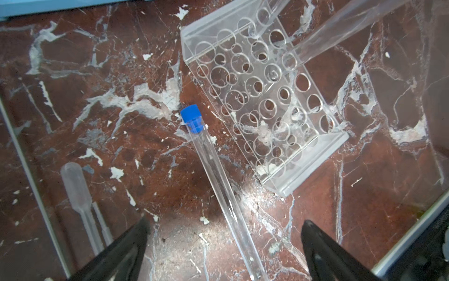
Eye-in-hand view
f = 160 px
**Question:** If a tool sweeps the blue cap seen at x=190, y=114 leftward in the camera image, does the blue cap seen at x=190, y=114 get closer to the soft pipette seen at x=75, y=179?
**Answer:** yes

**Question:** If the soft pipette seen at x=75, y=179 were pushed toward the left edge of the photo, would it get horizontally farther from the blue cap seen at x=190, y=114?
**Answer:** yes

